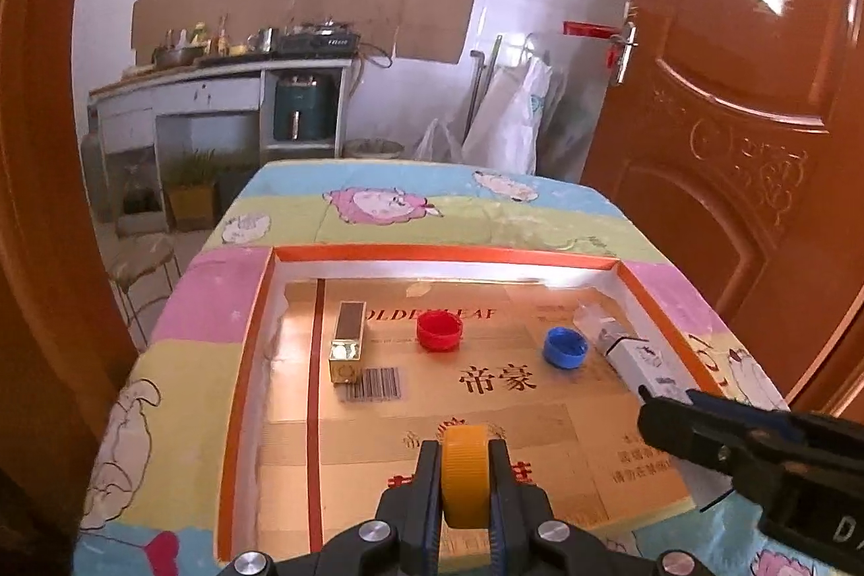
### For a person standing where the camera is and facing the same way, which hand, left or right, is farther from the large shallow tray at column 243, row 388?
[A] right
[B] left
A

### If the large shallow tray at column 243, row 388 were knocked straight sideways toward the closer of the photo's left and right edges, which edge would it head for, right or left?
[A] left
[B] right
A

